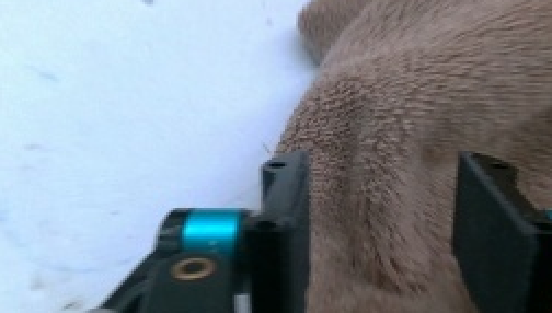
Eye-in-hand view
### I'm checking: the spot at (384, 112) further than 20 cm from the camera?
No.

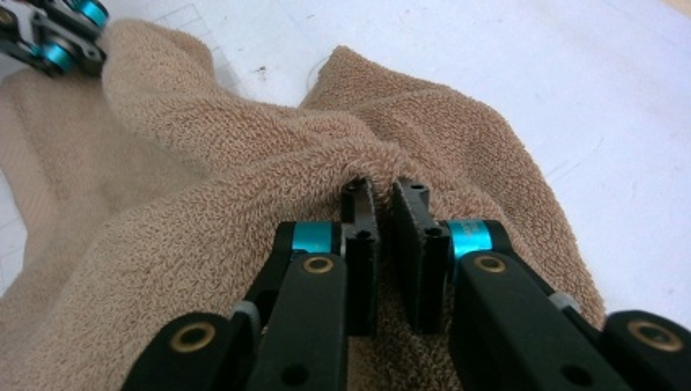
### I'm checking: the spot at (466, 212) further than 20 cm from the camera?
No.

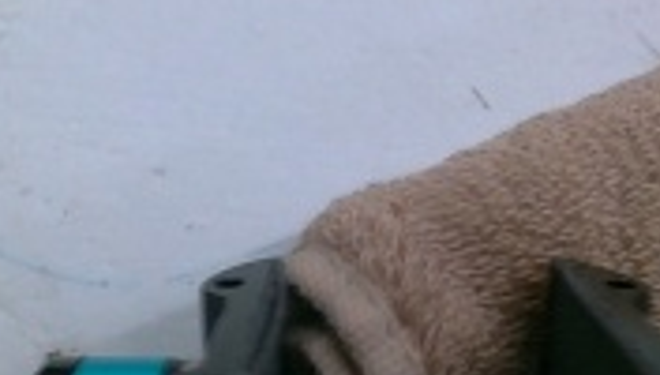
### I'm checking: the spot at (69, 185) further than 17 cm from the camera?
No.

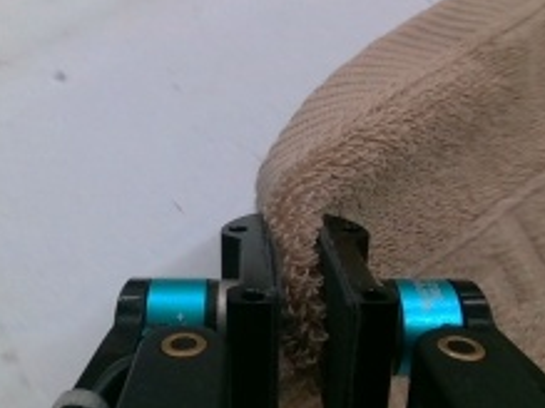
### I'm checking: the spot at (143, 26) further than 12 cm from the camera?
Yes.

